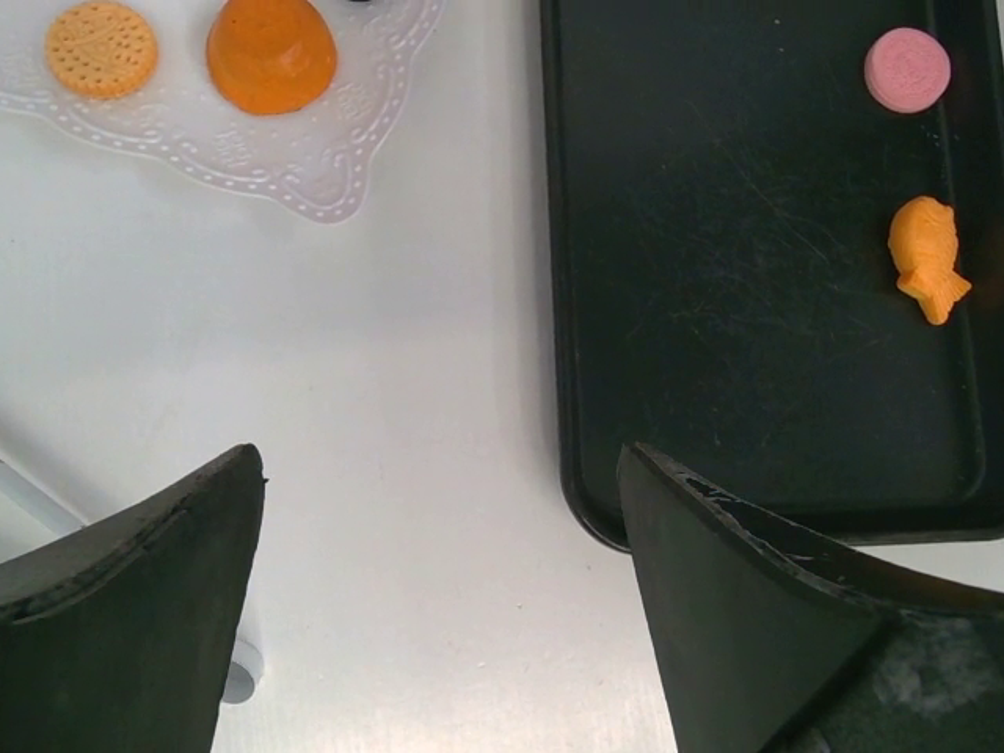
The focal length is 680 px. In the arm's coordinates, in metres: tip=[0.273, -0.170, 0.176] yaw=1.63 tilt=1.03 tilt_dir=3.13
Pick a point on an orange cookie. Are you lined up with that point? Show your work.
Orange cookie: pixel (101, 47)
Spot straight below the gripper: (406, 469)
Gap right in the picture ≈ -0.144 m
Gap up in the picture ≈ 0.194 m
Picture right, in the arm's axes = (cos(yaw), sin(yaw)) = (cos(1.63), sin(1.63)) = (-0.059, 0.998)
Picture up, in the arm's axes = (-sin(yaw), cos(yaw)) = (-0.998, -0.059)
Move = gap right * picture right + gap up * picture up = -0.144 * (-0.059, 0.998) + 0.194 * (-0.998, -0.059) = (-0.185, -0.155) m
New position = tip + move = (0.273, -0.170) + (-0.185, -0.155) = (0.088, -0.325) m
Distance to move = sqrt((-0.185)^2 + (-0.155)^2) = 0.241 m
Lined up (within 0.02 m)? 0.241 >= 0.02, so no
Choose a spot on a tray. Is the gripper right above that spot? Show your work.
Tray: pixel (752, 356)
Spot straight below the gripper: (406, 469)
Gap right in the picture ≈ 0.173 m
Gap up in the picture ≈ 0.055 m
Picture right, in the arm's axes = (cos(yaw), sin(yaw)) = (cos(1.63), sin(1.63)) = (-0.059, 0.998)
Picture up, in the arm's axes = (-sin(yaw), cos(yaw)) = (-0.998, -0.059)
Move = gap right * picture right + gap up * picture up = 0.173 * (-0.059, 0.998) + 0.055 * (-0.998, -0.059) = (-0.065, 0.169) m
New position = tip + move = (0.273, -0.170) + (-0.065, 0.169) = (0.208, -0.001) m
Distance to move = sqrt((-0.065)^2 + 0.169^2) = 0.181 m
Lined up (within 0.02 m)? 0.181 >= 0.02, so no
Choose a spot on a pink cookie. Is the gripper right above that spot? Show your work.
Pink cookie: pixel (909, 69)
Spot straight below the gripper: (406, 469)
Gap right in the picture ≈ 0.268 m
Gap up in the picture ≈ 0.210 m
Picture right, in the arm's axes = (cos(yaw), sin(yaw)) = (cos(1.63), sin(1.63)) = (-0.059, 0.998)
Picture up, in the arm's axes = (-sin(yaw), cos(yaw)) = (-0.998, -0.059)
Move = gap right * picture right + gap up * picture up = 0.268 * (-0.059, 0.998) + 0.210 * (-0.998, -0.059) = (-0.225, 0.255) m
New position = tip + move = (0.273, -0.170) + (-0.225, 0.255) = (0.048, 0.085) m
Distance to move = sqrt((-0.225)^2 + 0.255^2) = 0.340 m
Lined up (within 0.02 m)? 0.340 >= 0.02, so no
